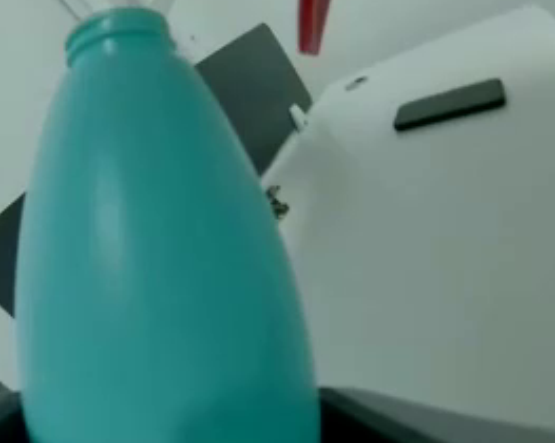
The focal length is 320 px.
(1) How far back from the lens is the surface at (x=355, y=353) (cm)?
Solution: Roughly 25.8 cm from the viewpoint.
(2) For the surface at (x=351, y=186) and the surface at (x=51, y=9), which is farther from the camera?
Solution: The surface at (x=51, y=9).
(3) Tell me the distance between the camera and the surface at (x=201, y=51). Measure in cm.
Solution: The camera is 83.8 cm from the surface at (x=201, y=51).
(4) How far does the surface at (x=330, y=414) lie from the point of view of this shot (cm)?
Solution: Depth: 7.3 cm.
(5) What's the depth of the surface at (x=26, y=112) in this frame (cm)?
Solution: The camera is 49.8 cm from the surface at (x=26, y=112).
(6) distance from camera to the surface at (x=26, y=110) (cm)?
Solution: Approximately 49.9 cm.
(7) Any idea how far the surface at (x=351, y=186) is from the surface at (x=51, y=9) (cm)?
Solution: 79.8 cm
